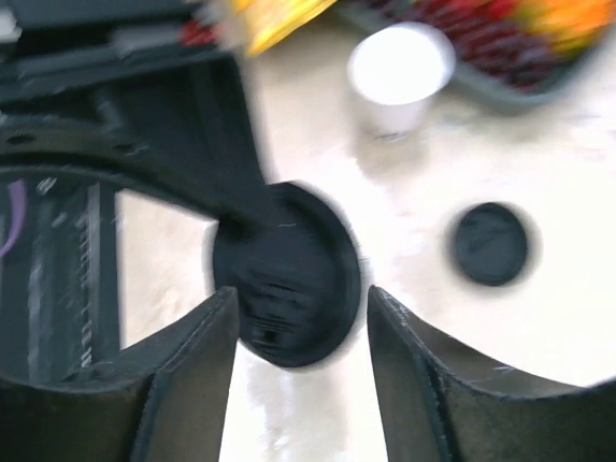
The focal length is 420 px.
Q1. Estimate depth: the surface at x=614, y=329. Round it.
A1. 44 centimetres

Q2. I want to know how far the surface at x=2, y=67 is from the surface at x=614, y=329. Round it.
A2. 55 centimetres

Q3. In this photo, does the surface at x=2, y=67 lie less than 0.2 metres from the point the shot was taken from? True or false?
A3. True

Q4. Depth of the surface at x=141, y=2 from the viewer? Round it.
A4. 15 centimetres

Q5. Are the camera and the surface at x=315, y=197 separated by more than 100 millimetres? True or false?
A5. True

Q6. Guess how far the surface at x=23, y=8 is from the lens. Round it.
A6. 12 centimetres

